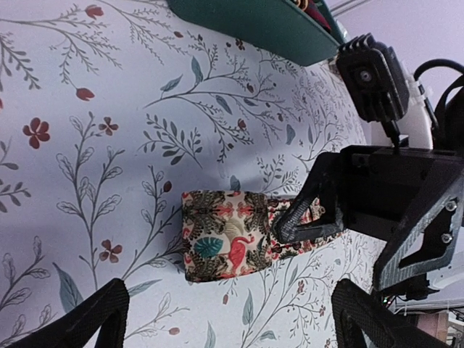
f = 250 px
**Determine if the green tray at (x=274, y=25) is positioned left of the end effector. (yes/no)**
No.

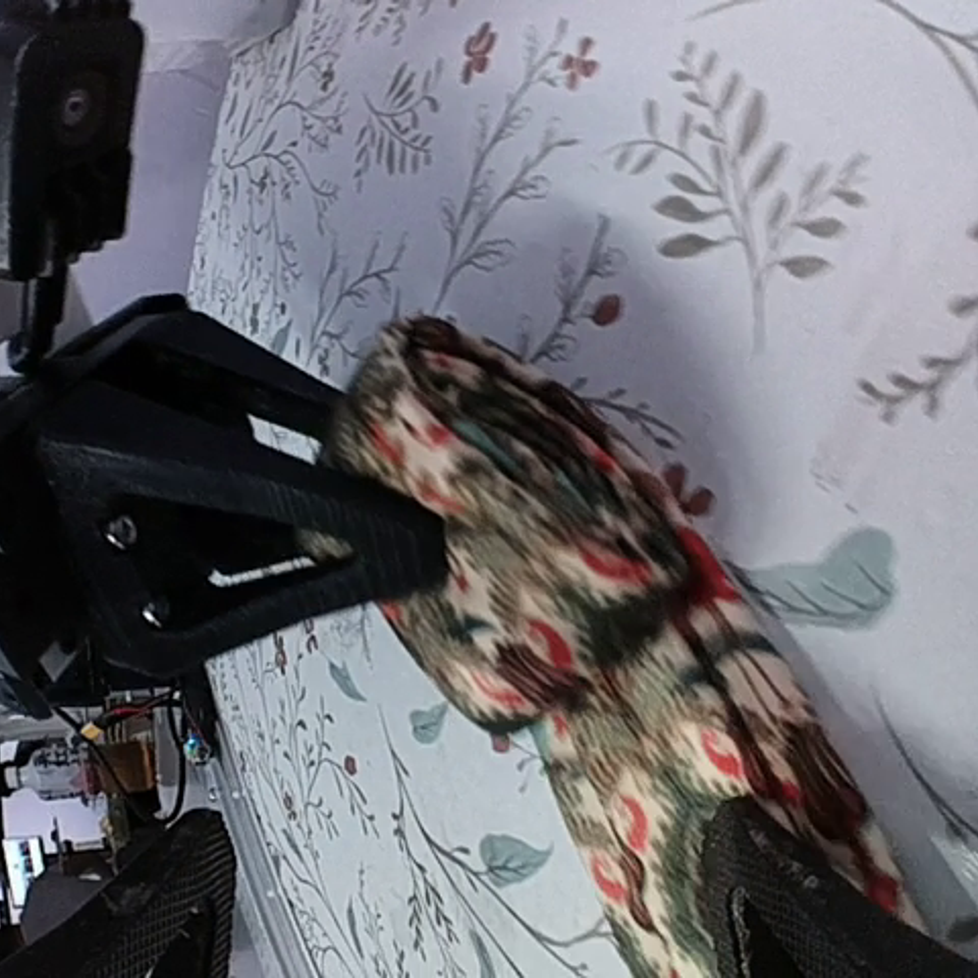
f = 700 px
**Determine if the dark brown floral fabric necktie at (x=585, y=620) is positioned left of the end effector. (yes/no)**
No.

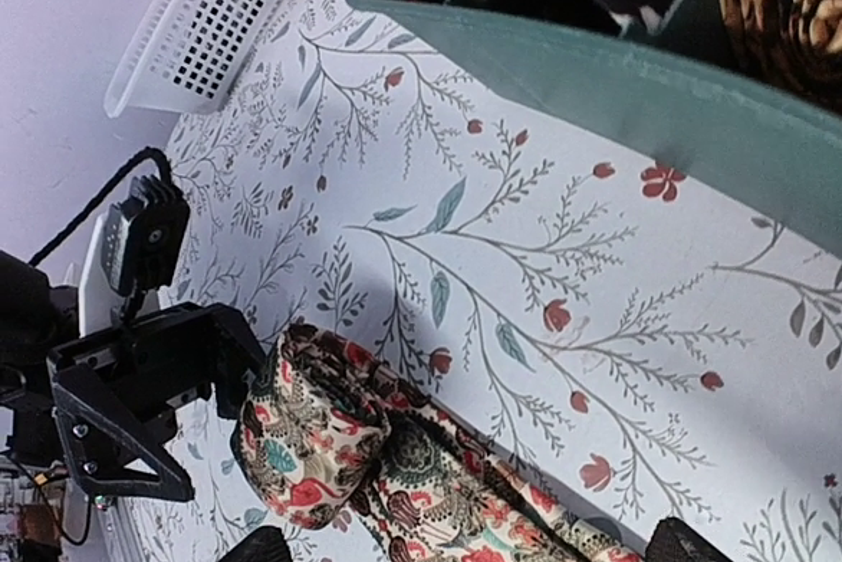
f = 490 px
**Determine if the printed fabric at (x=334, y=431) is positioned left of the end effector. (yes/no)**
Yes.

